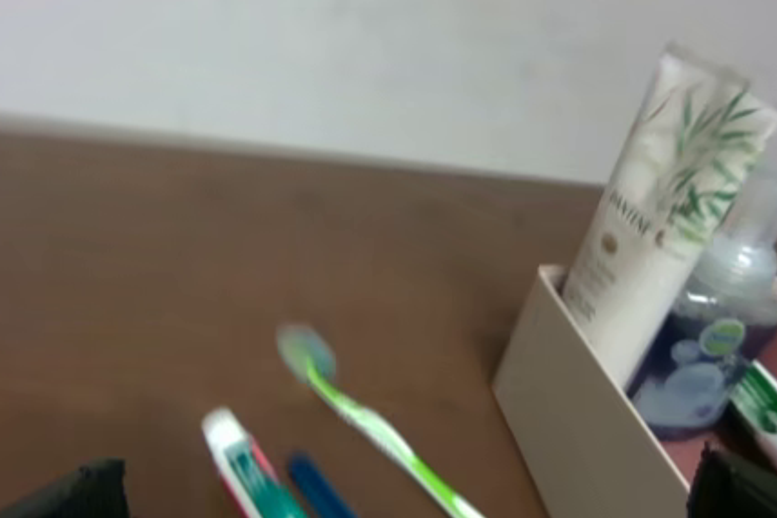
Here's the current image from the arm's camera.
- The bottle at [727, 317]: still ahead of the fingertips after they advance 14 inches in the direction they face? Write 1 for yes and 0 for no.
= 0
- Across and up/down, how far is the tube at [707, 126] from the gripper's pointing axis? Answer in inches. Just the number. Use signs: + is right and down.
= (4.8, -0.9)
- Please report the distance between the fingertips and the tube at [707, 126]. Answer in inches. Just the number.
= 8.1
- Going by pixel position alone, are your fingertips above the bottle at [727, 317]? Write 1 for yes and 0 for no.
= 0
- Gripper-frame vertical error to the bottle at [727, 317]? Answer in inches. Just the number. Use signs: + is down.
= 3.1
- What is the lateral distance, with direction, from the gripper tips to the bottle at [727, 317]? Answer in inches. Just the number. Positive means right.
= 6.7
